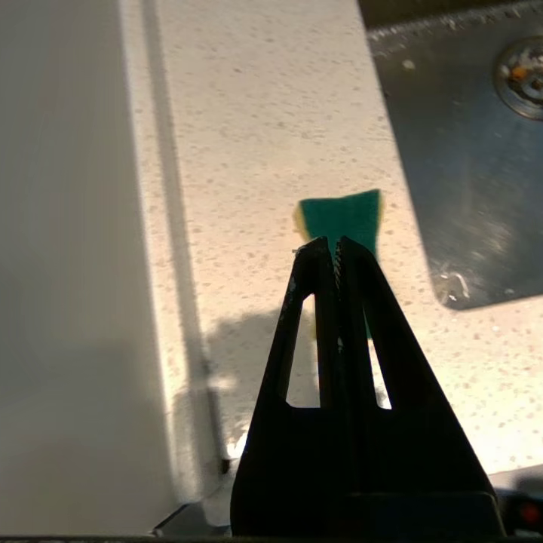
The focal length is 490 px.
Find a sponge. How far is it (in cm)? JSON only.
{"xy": [343, 219], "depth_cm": 31.6}
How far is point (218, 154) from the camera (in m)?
0.353
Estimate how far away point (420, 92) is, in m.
0.620
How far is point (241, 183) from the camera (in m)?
0.346
